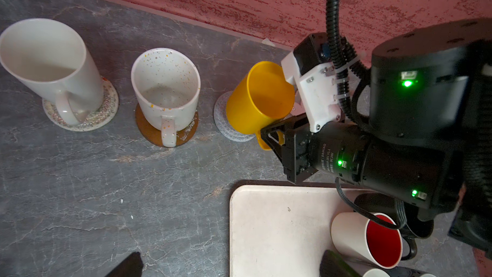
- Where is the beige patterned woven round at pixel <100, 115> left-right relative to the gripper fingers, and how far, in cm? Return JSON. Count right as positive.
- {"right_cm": -22.0}
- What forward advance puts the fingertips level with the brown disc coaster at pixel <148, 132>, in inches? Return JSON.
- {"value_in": 9.4}
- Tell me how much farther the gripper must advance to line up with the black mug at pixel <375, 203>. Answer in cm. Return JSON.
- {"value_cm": 22.8}
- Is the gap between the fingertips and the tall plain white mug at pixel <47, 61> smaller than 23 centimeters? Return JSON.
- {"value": false}
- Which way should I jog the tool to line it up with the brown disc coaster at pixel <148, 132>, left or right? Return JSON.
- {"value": "left"}
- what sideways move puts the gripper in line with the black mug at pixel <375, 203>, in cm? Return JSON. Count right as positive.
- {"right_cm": 29.4}
